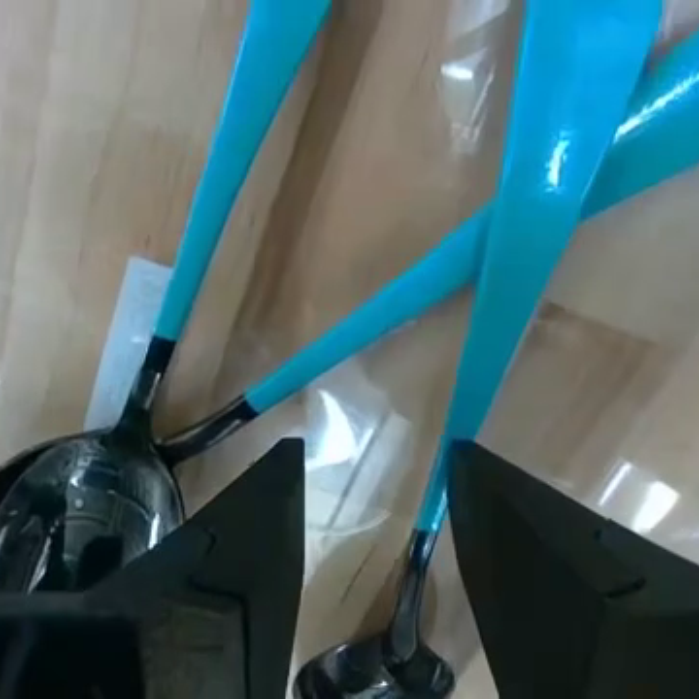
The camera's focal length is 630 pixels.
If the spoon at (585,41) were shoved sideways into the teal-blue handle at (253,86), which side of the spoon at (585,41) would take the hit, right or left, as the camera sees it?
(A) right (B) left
(B) left
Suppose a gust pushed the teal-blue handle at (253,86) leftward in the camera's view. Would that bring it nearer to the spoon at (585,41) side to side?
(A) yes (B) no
(B) no
